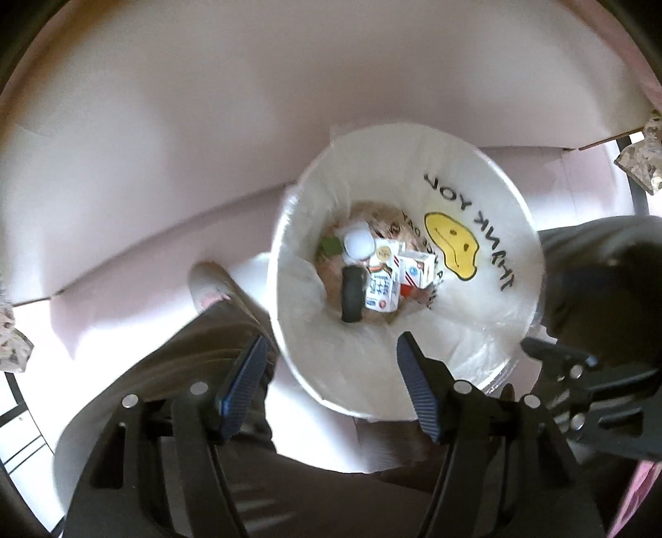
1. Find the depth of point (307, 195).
Approximately 0.184m.
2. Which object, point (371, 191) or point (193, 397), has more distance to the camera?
Point (371, 191).
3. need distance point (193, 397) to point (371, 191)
Approximately 0.323m.
